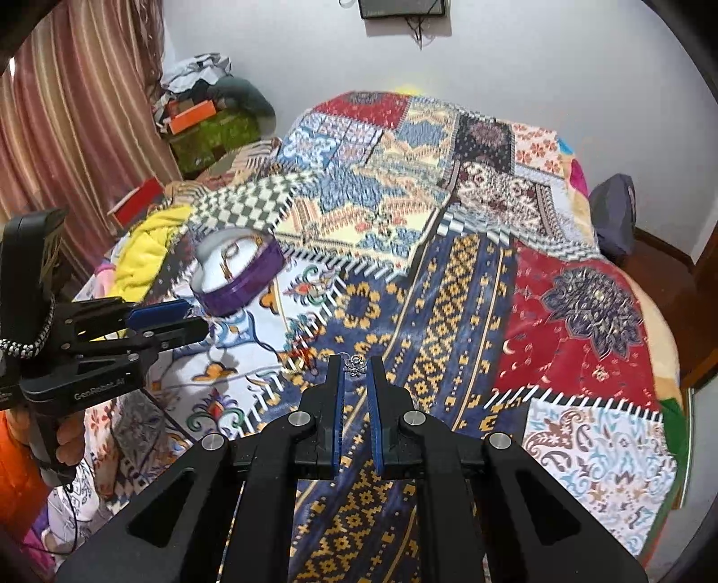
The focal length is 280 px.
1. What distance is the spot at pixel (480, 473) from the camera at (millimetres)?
About 61 millimetres
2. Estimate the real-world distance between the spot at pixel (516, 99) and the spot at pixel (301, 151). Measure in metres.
About 1.142 metres
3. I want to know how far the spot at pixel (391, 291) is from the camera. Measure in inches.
About 9.4 inches
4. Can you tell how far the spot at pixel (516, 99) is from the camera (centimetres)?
About 88.7 centimetres
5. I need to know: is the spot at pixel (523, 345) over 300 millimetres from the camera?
No
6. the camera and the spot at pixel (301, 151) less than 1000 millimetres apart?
Yes
